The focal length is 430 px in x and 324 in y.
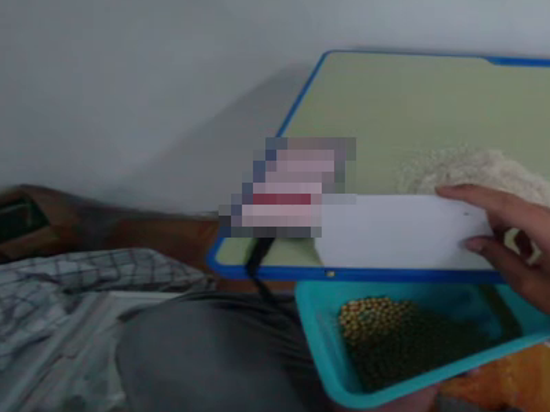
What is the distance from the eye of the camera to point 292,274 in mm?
356

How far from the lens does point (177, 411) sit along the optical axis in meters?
0.457

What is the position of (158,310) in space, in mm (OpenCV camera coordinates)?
(-109, 148, 564)

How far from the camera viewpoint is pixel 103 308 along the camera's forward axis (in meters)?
1.085

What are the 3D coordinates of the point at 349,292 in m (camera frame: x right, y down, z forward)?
(0.071, 0.117, 0.452)

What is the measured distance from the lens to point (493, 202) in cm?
22.6

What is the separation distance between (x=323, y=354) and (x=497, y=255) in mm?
157

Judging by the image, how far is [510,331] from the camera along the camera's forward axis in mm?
366

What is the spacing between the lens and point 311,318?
0.349 metres

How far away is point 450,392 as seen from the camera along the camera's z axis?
2.749 ft

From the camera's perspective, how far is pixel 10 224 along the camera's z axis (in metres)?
1.299

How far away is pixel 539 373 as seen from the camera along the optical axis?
776 mm

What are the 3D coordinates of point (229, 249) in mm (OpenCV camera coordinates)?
(-30, 46, 388)
